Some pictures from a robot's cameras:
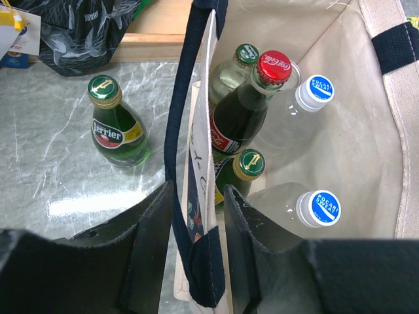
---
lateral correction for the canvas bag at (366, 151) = Right.
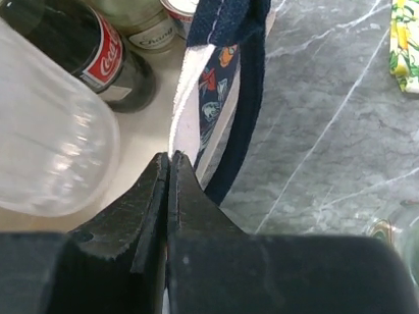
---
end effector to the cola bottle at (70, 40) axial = 10.3cm.
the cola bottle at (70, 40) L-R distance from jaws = Left: 6.3cm.
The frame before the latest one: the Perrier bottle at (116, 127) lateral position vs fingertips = Left: 9.3cm.
